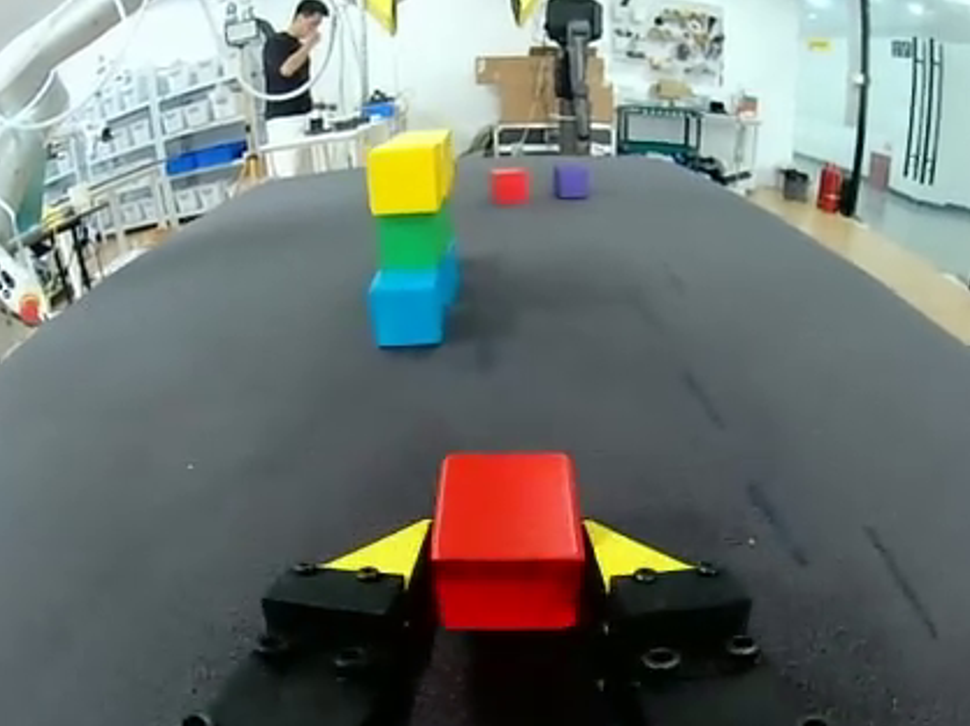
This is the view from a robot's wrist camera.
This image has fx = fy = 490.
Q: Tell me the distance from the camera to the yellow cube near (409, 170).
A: Maybe 19.5 centimeters.
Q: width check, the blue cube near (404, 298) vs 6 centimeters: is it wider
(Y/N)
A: N
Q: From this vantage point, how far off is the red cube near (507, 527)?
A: 8.9 centimeters, roughly.
